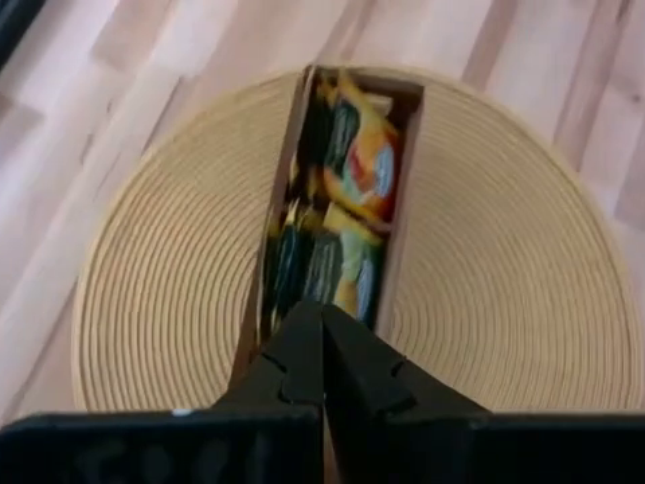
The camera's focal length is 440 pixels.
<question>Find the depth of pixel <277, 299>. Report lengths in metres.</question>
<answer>Close to 0.207 m.</answer>
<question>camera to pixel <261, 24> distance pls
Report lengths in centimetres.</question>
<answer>32.7 cm from the camera.</answer>
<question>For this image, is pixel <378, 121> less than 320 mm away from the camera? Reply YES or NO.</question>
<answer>YES</answer>
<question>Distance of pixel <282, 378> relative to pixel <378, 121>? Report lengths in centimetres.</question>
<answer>approx 20.5 cm</answer>
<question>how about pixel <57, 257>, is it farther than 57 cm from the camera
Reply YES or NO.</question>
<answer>NO</answer>
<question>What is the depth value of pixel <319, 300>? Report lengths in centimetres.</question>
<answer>Estimated at 21.5 cm.</answer>
